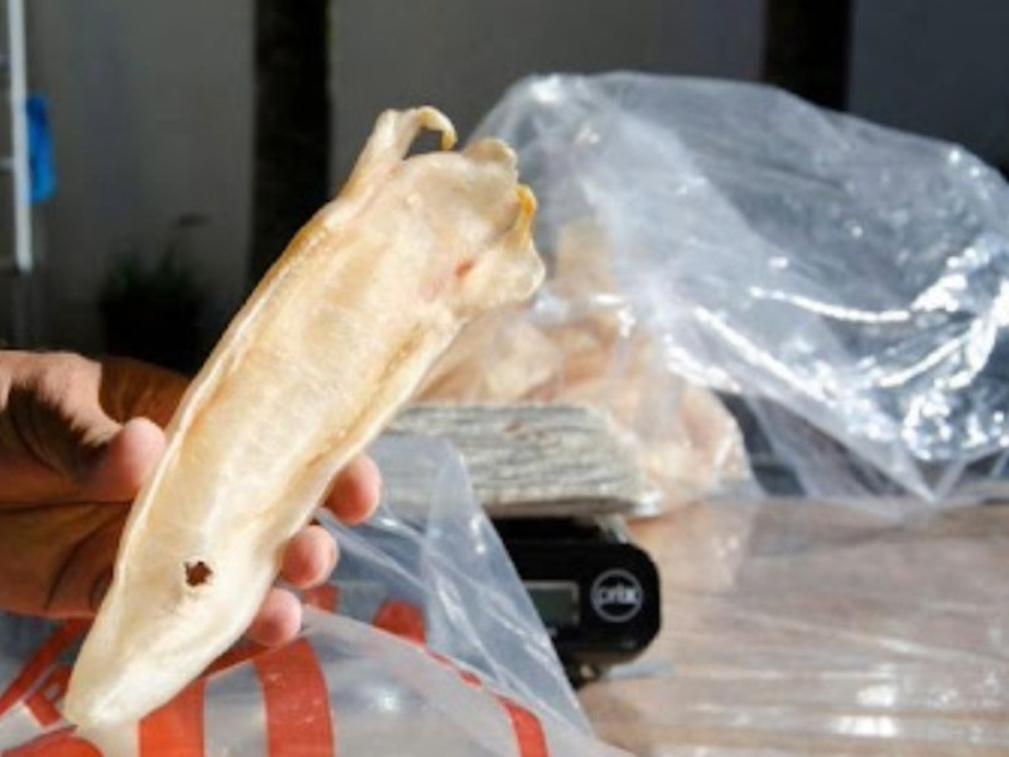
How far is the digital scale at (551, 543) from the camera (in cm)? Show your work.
Edges: (404, 408), (602, 677)
Real span ≈ 25.4 cm
Apparent span = √((602 - 404)² + (677 - 408)²) = 334 px
Focal length ≈ 2020 px
Distance from the camera = focal length · real span / apparent span = 2020 · 25.4 / 334 = 153.6 cm
